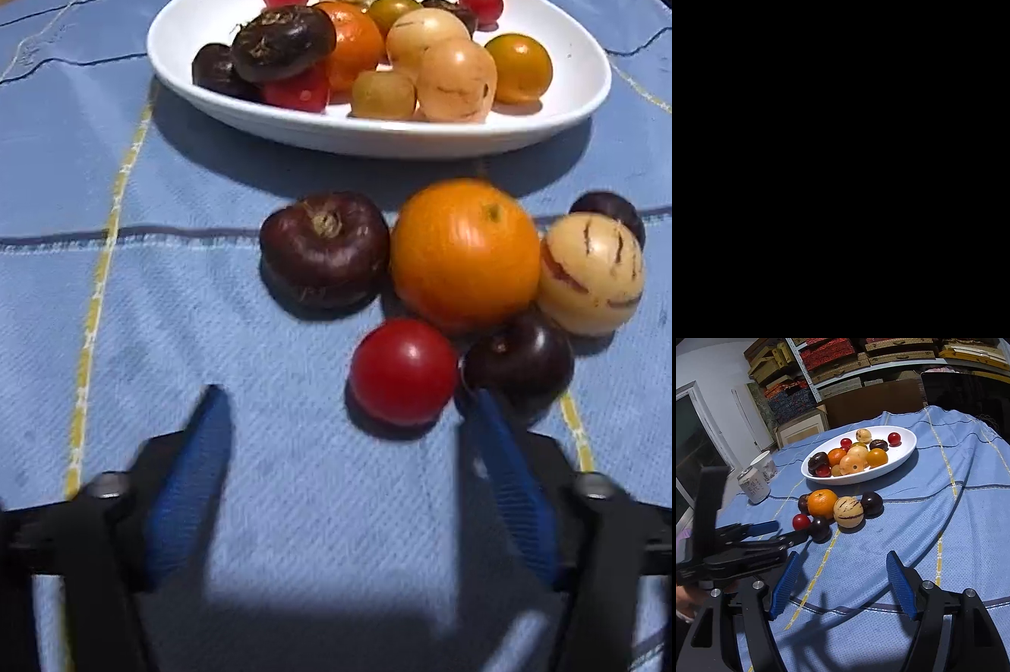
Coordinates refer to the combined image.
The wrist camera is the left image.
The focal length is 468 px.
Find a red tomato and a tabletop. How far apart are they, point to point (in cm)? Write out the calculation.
Red tomato: pixel (404, 370), depth: about 11.4 cm
Tabletop: pixel (53, 309), depth: about 14.8 cm
Offset in the image plane: about 12.4 cm
Depth offset = 14.8 - 11.4 = 3.4 cm
Straight-line distance = sqrt(offset in the image plane^2 + depth offset^2) = sqrt(12.4^2 + 3.4^2) = 12.9 cm
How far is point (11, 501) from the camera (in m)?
0.106
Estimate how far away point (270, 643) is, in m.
0.092
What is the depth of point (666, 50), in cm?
27.0
